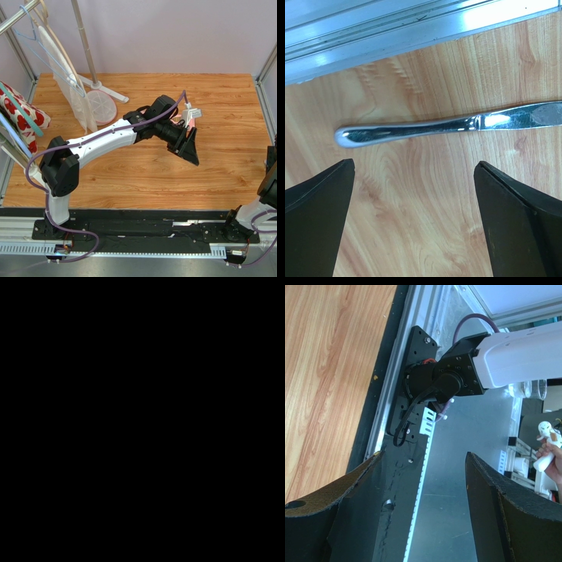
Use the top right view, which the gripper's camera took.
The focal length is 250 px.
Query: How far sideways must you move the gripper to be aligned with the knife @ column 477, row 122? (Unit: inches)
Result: Right: 1.7 inches.
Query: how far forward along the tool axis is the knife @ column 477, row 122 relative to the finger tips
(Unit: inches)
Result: 1.1 inches.
